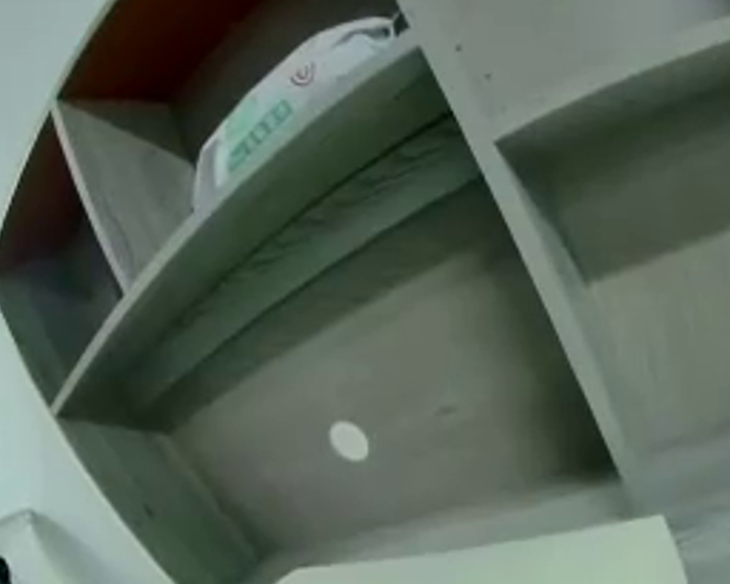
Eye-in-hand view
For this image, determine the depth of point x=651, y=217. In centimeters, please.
About 28.5 cm
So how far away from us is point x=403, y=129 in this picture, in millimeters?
About 342 mm
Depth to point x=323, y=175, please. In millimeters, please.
About 362 mm
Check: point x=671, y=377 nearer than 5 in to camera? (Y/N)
N
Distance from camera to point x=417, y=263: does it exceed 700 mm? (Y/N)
N
